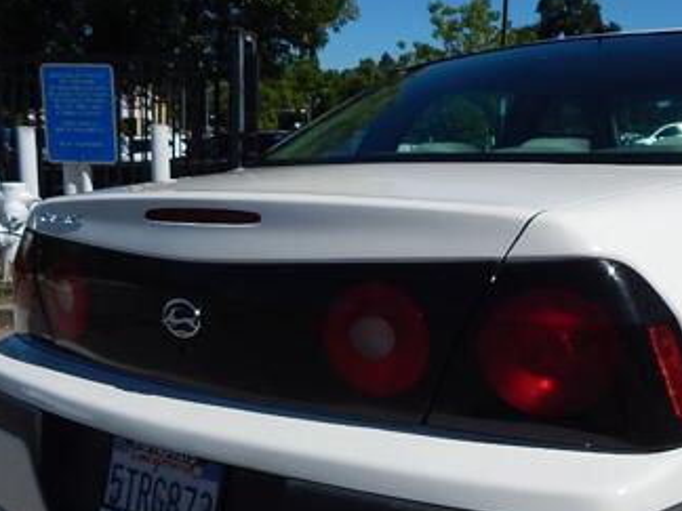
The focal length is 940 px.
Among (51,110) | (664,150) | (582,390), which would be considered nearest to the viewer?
(582,390)

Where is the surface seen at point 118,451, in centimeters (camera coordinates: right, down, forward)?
(-42, 38, 183)

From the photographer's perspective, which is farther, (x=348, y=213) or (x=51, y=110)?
(x=51, y=110)

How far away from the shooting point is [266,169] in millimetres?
2538

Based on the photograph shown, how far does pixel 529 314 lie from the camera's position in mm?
1410

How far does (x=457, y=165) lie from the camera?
2.05 m

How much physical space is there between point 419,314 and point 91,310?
85 centimetres

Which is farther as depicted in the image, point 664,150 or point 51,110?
point 51,110

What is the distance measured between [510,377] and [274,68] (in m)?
18.8

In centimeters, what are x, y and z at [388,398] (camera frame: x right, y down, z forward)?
(8, 23, 152)

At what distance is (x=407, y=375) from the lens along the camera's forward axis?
4.94 feet

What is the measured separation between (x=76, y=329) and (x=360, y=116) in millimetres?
1193

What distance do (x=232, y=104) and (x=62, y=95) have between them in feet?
6.15

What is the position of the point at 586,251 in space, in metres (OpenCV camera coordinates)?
(0.37, -0.01, 1.38)

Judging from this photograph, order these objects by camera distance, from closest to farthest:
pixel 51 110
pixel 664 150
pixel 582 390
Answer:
1. pixel 582 390
2. pixel 664 150
3. pixel 51 110

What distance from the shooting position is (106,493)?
1.86m

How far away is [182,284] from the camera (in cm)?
182

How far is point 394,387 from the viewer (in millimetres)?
1516

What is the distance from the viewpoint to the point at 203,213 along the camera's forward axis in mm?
1843

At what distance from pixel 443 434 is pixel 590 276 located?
1.10 ft

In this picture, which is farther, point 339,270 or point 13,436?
point 13,436

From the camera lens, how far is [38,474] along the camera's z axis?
199cm

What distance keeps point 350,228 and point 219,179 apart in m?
0.68
